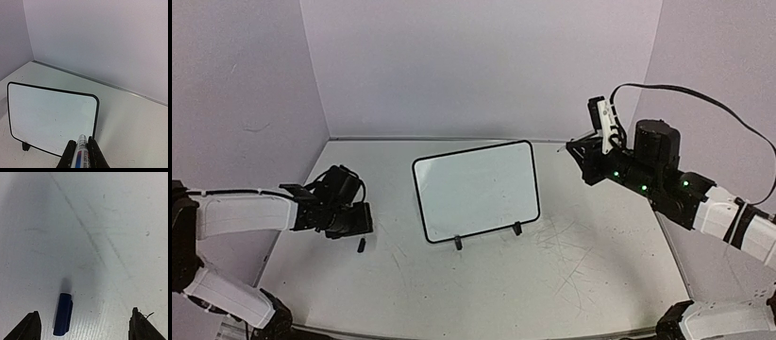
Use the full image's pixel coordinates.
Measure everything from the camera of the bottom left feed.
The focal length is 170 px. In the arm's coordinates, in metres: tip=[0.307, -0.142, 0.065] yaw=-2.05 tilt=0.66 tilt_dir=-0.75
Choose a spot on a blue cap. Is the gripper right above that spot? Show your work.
Blue cap: pixel (63, 314)
Where the gripper would land: (73, 298)
Error right in the image: about -0.011 m
Error up in the image: about -0.014 m
Image right, in the arm's axes = (cos(yaw), sin(yaw)) = (cos(-2.05), sin(-2.05)) = (-0.461, -0.887)
Image up, in the arm's axes = (-sin(yaw), cos(yaw)) = (0.887, -0.461)
Move = error right * image right + error up * image up = -0.011 * (-0.461, -0.887) + (-0.014) * (0.887, -0.461) = (-0.007, 0.016) m
Goal = tip + move = (0.307, -0.142) + (-0.007, 0.016) = (0.300, -0.126) m
Distance to move = sqrt((-0.007)^2 + 0.016^2) = 0.017 m
Lined up (within 0.02 m)? 0.017 < 0.02, so yes
